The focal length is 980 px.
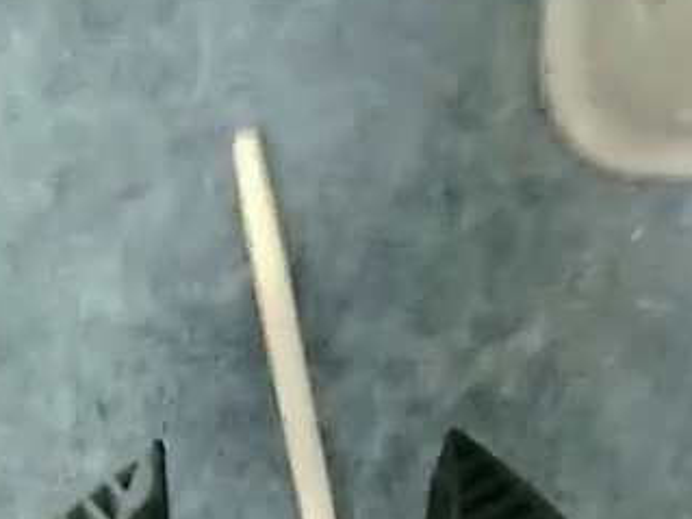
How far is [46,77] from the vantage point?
16.2 centimetres

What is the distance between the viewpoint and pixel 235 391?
16.3 cm

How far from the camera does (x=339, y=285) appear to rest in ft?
0.548

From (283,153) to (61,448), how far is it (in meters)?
0.062

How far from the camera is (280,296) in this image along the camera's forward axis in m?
0.161

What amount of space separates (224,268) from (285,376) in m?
0.021

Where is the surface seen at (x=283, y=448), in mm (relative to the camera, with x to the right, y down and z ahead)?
(-11, 32, 163)

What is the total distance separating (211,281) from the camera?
0.164m

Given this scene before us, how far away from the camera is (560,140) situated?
0.174m

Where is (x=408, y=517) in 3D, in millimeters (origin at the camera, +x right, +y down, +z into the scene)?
(11, 44, 166)

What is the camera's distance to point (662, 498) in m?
0.174

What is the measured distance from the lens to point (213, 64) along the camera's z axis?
166 mm

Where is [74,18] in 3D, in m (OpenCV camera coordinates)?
(-0.045, -0.039, 0.163)

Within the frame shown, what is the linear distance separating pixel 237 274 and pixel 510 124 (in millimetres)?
53

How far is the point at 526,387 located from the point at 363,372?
0.094ft

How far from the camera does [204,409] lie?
0.532 ft

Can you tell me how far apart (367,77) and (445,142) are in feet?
0.056
